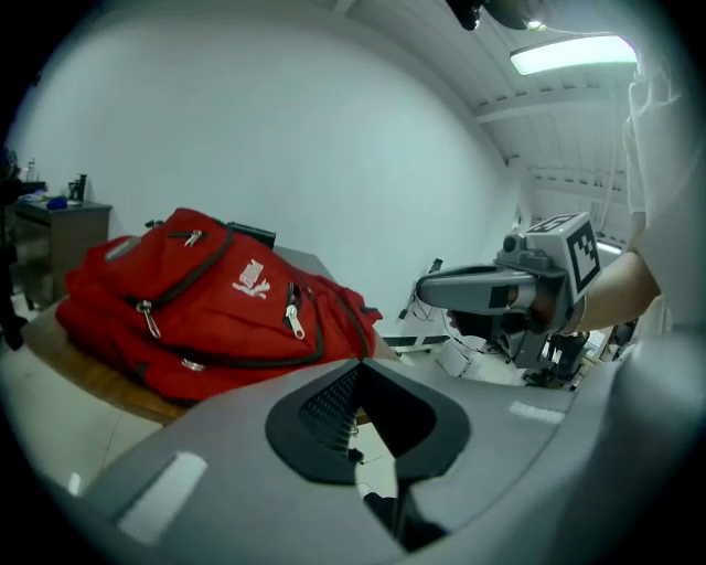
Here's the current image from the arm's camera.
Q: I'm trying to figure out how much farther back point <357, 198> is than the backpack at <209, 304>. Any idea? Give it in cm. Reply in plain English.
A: My estimate is 87.6 cm.
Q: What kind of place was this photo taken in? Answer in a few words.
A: An indoor room with white walls
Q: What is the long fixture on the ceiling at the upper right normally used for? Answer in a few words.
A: Lighting the room
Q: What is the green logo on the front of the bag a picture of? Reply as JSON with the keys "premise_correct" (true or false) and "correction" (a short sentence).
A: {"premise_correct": false, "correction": "The logo on the front of the bag is white, not green."}
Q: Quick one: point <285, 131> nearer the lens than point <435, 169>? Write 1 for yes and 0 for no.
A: 1
